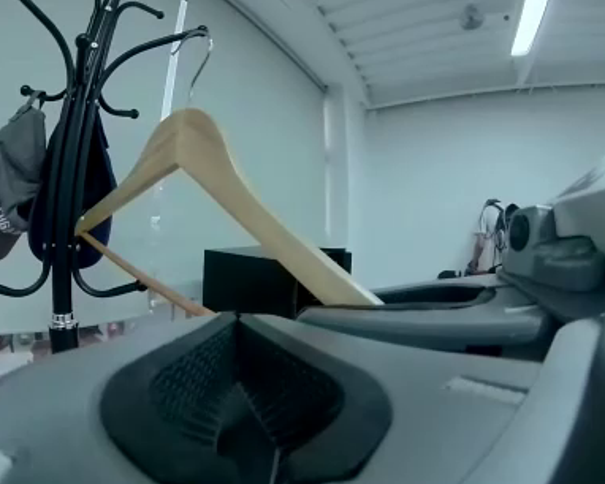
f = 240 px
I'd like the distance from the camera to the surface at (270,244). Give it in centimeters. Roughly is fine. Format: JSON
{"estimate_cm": 13}
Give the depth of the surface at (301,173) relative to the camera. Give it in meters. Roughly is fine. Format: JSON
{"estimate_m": 1.87}
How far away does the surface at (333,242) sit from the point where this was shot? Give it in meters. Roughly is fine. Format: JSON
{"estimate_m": 2.36}
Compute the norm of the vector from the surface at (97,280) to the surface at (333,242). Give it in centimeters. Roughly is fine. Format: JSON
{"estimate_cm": 199}
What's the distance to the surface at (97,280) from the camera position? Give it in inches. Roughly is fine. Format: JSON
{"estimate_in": 25}
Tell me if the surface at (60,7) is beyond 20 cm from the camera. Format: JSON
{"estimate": true}
